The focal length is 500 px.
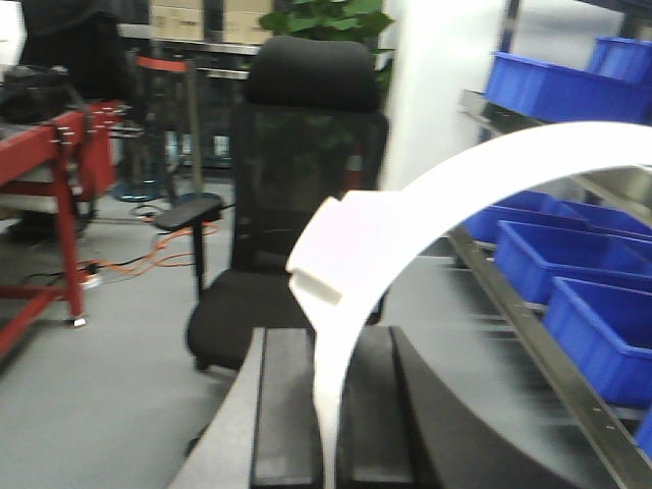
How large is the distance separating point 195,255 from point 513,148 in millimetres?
1393

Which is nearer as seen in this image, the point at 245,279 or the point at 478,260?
the point at 245,279

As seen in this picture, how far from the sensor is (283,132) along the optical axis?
1526 millimetres

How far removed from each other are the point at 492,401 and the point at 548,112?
970mm

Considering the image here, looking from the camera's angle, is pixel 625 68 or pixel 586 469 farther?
pixel 625 68

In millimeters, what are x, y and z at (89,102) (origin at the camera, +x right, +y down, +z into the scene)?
(-943, -502, 2026)

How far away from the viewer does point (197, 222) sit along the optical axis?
1.359m

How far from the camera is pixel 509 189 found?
0.303ft

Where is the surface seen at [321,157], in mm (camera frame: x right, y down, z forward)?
(-15, -218, 1546)

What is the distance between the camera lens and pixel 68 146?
1.727 metres

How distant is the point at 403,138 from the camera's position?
238.0 cm

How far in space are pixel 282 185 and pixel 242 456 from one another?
1512 mm

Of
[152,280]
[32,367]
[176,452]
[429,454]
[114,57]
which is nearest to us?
[429,454]

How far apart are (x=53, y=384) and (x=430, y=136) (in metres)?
1.813

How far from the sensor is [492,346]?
1984 millimetres

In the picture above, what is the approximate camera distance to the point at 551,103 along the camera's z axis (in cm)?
162.2

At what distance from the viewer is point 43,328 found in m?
1.896

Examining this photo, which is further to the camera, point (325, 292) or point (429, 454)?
point (325, 292)

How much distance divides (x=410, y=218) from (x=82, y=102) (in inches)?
80.17

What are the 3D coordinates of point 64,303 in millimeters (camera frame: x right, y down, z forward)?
(-1054, 301, 2054)

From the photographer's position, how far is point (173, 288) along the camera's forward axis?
219.3 cm

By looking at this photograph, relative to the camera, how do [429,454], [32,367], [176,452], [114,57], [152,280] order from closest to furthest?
1. [429,454]
2. [176,452]
3. [32,367]
4. [114,57]
5. [152,280]

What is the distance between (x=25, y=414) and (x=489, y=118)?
1.873 meters
